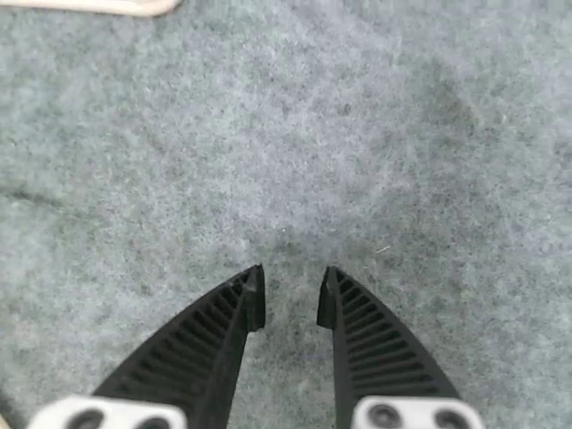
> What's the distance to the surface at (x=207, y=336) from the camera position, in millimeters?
97
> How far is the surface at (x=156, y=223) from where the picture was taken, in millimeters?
142
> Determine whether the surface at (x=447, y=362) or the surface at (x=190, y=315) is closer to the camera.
surface at (x=190, y=315)
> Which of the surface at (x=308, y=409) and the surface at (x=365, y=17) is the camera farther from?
surface at (x=365, y=17)
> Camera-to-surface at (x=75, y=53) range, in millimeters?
148
